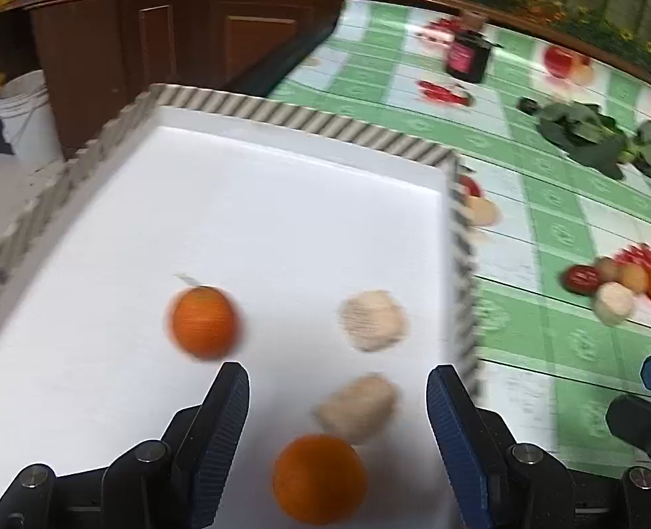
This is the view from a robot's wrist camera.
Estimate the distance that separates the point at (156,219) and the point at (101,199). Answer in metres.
0.044 metres.
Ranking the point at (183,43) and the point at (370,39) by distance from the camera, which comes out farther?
The point at (183,43).
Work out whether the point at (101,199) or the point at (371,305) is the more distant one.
The point at (101,199).
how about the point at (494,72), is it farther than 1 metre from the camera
No.
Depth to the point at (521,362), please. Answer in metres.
0.203 metres.
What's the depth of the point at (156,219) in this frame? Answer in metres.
0.228 metres.
